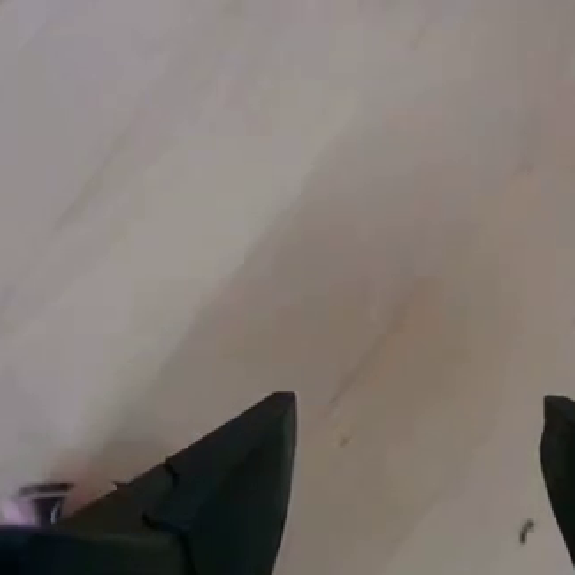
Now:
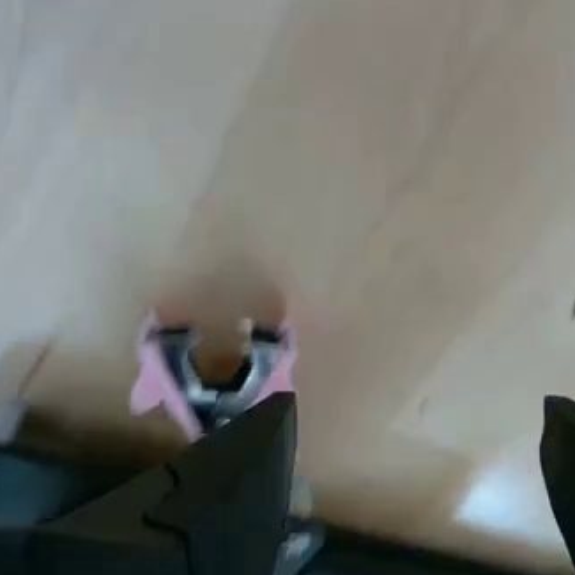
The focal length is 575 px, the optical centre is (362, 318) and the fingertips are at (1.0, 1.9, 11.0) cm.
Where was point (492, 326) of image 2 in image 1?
[435, 539]
